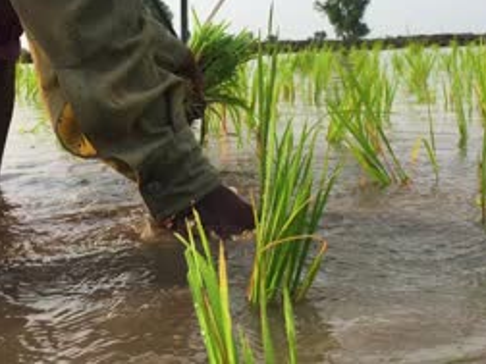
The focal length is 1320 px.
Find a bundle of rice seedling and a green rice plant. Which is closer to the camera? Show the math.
Bundle of rice seedling: at (222, 72), depth: about 211.6 cm
Green rice plant: at (284, 197), depth: about 126.8 cm
Compare the depths: 126.8 < 211.6
Answer: green rice plant
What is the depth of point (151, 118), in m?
1.48
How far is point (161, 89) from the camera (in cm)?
147.1
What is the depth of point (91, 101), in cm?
141.9
